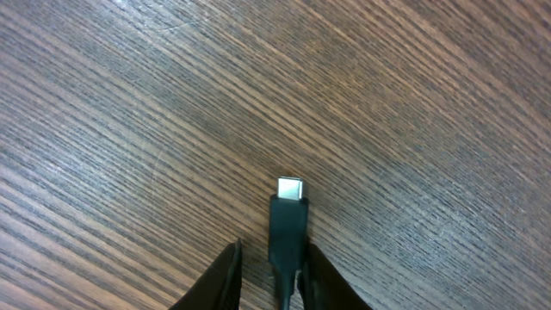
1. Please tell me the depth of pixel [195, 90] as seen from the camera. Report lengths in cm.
About 8.7 cm
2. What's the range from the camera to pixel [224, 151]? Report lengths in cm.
About 9.0 cm
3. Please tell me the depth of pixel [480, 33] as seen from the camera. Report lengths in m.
About 0.082 m
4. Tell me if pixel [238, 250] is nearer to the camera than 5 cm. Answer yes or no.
No
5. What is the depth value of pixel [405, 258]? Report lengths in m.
About 0.098 m
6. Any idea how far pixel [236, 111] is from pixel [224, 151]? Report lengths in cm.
About 1.4 cm
